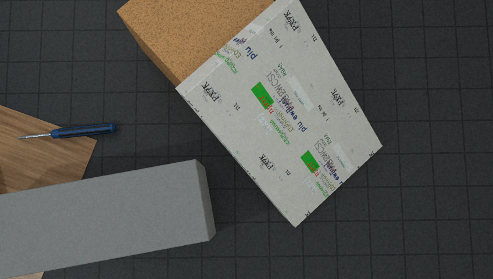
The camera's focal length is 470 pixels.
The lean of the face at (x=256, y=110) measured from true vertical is 52 degrees.
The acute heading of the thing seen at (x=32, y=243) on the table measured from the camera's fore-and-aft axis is 77 degrees.
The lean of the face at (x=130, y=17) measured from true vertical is 90 degrees.
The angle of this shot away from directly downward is 7 degrees.
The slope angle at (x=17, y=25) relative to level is 0 degrees.
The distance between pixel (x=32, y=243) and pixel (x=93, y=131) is 15.5 centimetres.
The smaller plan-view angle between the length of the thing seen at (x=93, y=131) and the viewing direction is 81 degrees.
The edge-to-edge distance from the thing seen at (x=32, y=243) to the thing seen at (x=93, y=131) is 5.8 centimetres.
